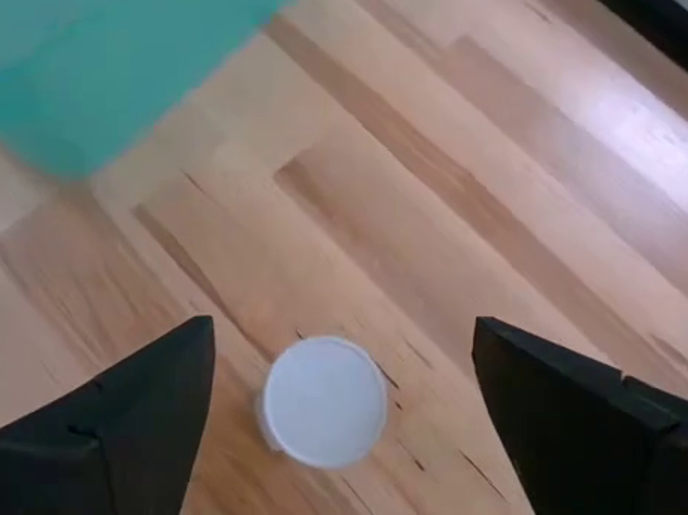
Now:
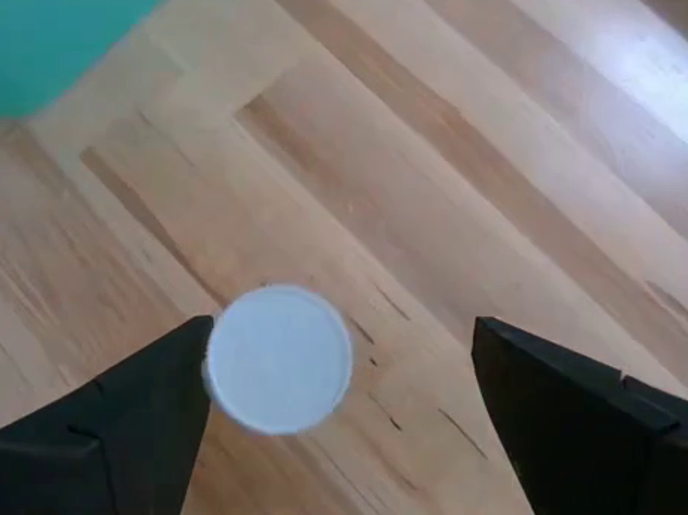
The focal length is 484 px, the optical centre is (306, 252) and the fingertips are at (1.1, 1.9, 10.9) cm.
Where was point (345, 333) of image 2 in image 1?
[382, 382]
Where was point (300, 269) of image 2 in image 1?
[330, 317]
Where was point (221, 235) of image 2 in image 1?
[259, 286]
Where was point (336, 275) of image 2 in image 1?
[364, 323]
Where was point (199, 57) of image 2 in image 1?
[242, 126]
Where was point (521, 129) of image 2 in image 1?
[529, 190]
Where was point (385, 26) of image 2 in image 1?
[406, 97]
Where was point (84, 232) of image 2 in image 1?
[136, 282]
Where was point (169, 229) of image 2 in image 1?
[213, 281]
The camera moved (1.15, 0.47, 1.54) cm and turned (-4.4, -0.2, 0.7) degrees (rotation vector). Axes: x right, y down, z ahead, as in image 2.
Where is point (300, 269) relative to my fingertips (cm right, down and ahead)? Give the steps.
In image 1: (330, 317)
Lens distortion: small
Corrected for the turn = (330, 317) rotated by (4.4, 0.2, -0.7) degrees = (332, 279)
Parallax in x = 332 - 300 = 32 px
Pixels from centre = 332 - 306 = 26 px
Depth = (focal length * move right - pixels from centre * move ahead) / parallax = (484 * 1.15 - 26 * 1.54) / 32 = (556.6 - 40.04) / 32 = 516.56 / 32 = 16.1 cm
Right of the camera = (x - centre x) * depth / focal length = (300 - 306) * 16.1 / 484 = -0.2 cm
Down from the camera = (y - centre y) * depth / focal length = (269 - 252) * 16.1 / 484 = 0.6 cm
From the fingertips = (right, down, depth) - fingertips = (-0.2, 0.6, 16.1) - (1.1, 1.9, 10.9) = (-1.3, -1.3, 5.2) cm
Would closing now pinch that exact spot? no
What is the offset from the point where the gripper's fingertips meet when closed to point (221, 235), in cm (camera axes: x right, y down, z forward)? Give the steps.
In image 1: (259, 286)
Lens distortion: small
Corrected for the turn = (259, 286) rotated by (4.4, 0.2, -0.7) degrees = (261, 249)
Parallax in x = 261 - 221 = 40 px
Pixels from centre = 261 - 306 = -45 px
Depth = (focal length * move right - pixels from centre * move ahead) / parallax = (484 * 1.15 - (-45) * 1.54) / 40 = (556.6 - (-69.3)) / 40 = 625.9 / 40 = 15.6 cm
Right of the camera = (x - centre x) * depth / focal length = (221 - 306) * 15.6 / 484 = -2.7 cm
Down from the camera = (y - centre y) * depth / focal length = (235 - 252) * 15.6 / 484 = -0.5 cm
From the fingertips = (right, down, depth) - fingertips = (-2.7, -0.5, 15.6) - (1.1, 1.9, 10.9) = (-3.8, -2.4, 4.7) cm
Would closing now pinch that exact spot? no
